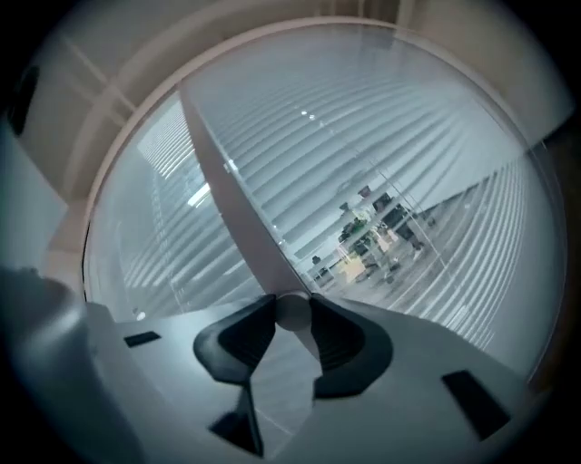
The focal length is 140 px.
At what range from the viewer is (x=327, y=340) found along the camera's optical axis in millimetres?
76

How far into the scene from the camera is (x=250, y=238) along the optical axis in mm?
122

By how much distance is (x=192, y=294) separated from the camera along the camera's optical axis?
16.6 centimetres

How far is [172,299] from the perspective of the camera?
6.71 inches

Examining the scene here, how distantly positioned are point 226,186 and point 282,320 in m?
0.144

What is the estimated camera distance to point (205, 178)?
0.489 ft

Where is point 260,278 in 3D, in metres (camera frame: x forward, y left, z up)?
(0.113, 0.026, -0.042)

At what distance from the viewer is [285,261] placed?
119 mm

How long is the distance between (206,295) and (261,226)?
13.9 centimetres

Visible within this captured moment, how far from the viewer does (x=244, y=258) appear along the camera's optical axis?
0.119m

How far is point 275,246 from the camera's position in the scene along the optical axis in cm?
11.8

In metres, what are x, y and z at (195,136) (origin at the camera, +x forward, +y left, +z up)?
(0.181, 0.165, 0.162)

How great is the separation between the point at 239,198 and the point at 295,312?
11.7 centimetres

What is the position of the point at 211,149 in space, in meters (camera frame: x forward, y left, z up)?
(0.161, 0.113, 0.114)

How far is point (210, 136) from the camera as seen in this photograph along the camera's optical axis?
0.169m
